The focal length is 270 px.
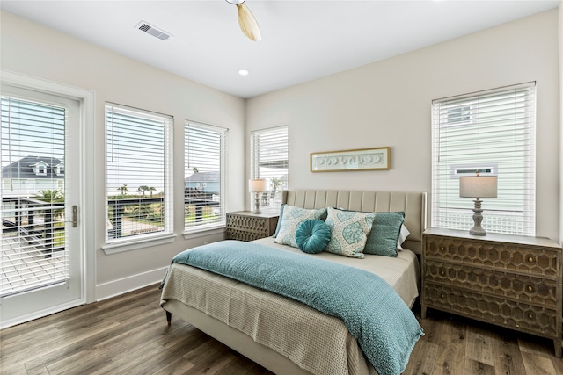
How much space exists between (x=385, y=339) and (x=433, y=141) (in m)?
2.25

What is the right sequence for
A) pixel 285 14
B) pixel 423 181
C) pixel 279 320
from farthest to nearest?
pixel 423 181 > pixel 285 14 > pixel 279 320

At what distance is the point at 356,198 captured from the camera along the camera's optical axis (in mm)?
3240

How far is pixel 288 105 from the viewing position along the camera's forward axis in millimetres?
4023

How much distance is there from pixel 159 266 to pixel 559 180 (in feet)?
13.9

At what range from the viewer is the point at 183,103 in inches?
144

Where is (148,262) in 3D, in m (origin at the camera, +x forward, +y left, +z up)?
(3.33, 1.67, -0.94)

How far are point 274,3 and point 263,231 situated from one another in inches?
103

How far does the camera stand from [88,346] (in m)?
2.08

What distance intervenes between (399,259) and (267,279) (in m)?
1.36

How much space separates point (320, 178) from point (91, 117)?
109 inches

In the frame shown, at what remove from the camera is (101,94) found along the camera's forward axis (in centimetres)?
288

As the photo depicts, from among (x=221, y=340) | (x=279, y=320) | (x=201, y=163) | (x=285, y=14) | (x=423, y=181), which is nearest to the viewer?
(x=279, y=320)

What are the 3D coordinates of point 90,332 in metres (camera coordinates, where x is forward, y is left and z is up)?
(2.28, 1.63, -1.24)

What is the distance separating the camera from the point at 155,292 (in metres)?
3.10

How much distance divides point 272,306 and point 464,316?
1814 millimetres

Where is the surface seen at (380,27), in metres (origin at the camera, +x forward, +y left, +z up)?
(2.51, -0.93, 1.51)

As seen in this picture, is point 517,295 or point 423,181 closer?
point 517,295

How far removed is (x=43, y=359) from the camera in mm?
1928

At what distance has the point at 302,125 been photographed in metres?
3.88

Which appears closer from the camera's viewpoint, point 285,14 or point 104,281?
point 285,14

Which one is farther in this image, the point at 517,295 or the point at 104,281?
the point at 104,281

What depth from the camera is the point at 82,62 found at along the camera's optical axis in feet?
8.96
